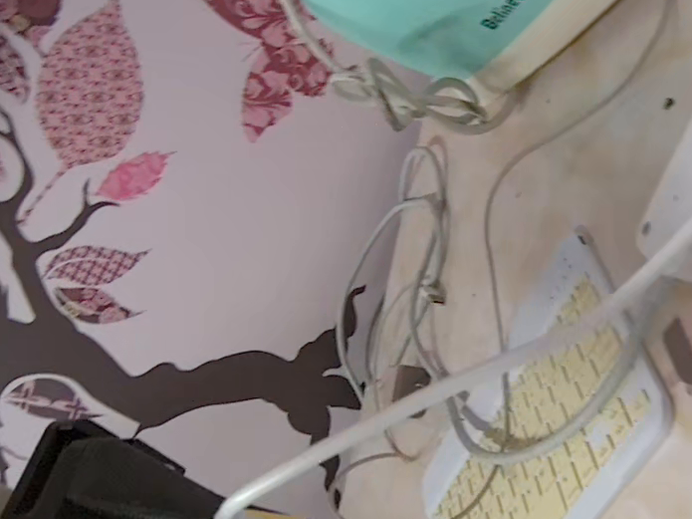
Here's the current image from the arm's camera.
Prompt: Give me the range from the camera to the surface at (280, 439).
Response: approximately 80.6 cm

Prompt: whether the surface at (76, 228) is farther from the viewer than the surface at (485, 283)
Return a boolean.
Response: true

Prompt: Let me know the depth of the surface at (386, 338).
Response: approximately 70.9 cm

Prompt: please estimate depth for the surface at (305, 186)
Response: approximately 79.8 cm

